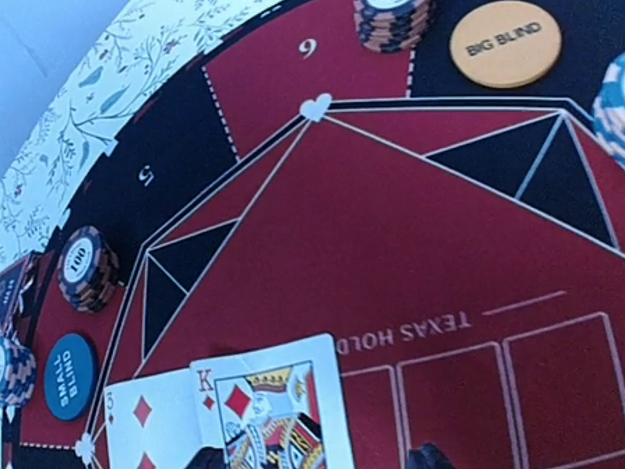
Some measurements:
Give the depth of the spot at (440, 288) relative to the camera. Roughly is fine.
160 mm

Does the spot at (452, 108) appear deeper in the image than the spot at (76, 358)? (Y/N)
N

Where along the depth axis is the spot at (317, 76), counting from the camera? Roughly is fine.
226 mm

What's the camera depth reading for the spot at (349, 433)? Roughly is fine.
155 mm

Which is the more distant of the spot at (28, 438) and the spot at (66, 34)?
the spot at (66, 34)

